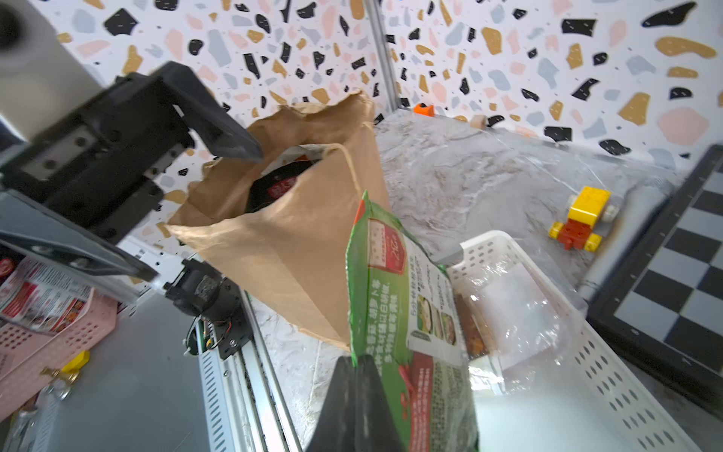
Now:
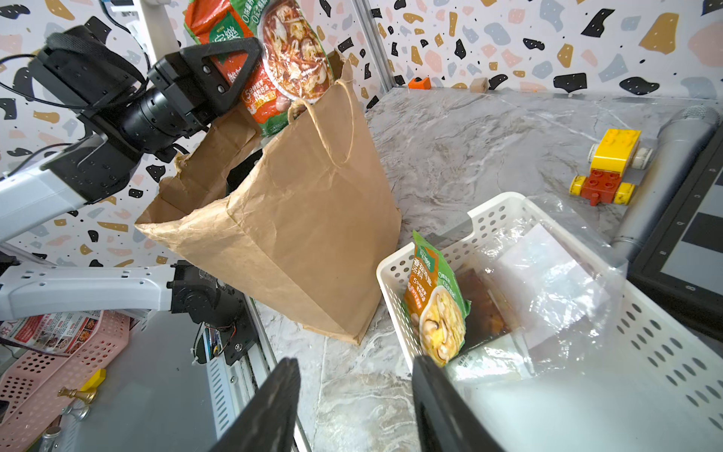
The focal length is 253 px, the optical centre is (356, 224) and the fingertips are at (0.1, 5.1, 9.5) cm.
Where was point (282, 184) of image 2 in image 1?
[310, 208]
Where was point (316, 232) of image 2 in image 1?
[330, 250]
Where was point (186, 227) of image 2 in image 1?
[218, 235]
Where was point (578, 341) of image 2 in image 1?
[543, 368]
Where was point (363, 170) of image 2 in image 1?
[374, 197]
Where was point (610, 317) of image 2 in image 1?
[570, 350]
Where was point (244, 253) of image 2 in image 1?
[264, 262]
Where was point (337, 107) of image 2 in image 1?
[361, 145]
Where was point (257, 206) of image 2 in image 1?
[286, 225]
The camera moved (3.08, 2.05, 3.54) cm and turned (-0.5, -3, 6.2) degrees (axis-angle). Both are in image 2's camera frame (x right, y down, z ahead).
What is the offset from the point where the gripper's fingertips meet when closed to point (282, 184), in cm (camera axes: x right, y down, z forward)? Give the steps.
Match in image 1: (310, 208)
Lens distortion: small
With the camera's turn undone = (310, 208) rotated by (0.5, 3, -6.2) degrees = (322, 210)
Disparity in x = 322 - 282 = 40 px
Pixels from centre = 322 - 356 = -34 px
Depth = (focal length * move right - pixels from centre * move ahead) / disparity = (253 * 3.08 - (-34) * 3.54) / 40 = (779.24 - (-120.36)) / 40 = 899.6 / 40 = 22.5 cm
Right of the camera ~ -6.5 cm
Down from the camera ~ -3.4 cm
From the fingertips = (right, down, depth) - fingertips = (-6.5, -3.4, 22.5) - (0.1, 5.1, 9.5) = (-6.6, -8.5, 13.0) cm
If I closed now, would that point be between the fingertips? no
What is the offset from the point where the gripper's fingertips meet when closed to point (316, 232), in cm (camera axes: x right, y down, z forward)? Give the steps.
Match in image 1: (330, 250)
Lens distortion: small
With the camera's turn undone = (330, 250) rotated by (0.5, 3, -6.2) degrees = (346, 250)
Disparity in x = 346 - 316 = 30 px
Pixels from centre = 346 - 356 = -10 px
Depth = (focal length * move right - pixels from centre * move ahead) / disparity = (253 * 3.08 - (-10) * 3.54) / 30 = (779.24 - (-35.4)) / 30 = 814.64 / 30 = 27.2 cm
Right of the camera = (x - centre x) * depth / focal length = (316 - 356) * 27.2 / 253 = -4.3 cm
Down from the camera = (y - centre y) * depth / focal length = (232 - 224) * 27.2 / 253 = 0.9 cm
From the fingertips = (right, down, depth) - fingertips = (-4.3, 0.9, 27.2) - (0.1, 5.1, 9.5) = (-4.4, -4.2, 17.7) cm
If I closed now, would that point be between the fingertips? no
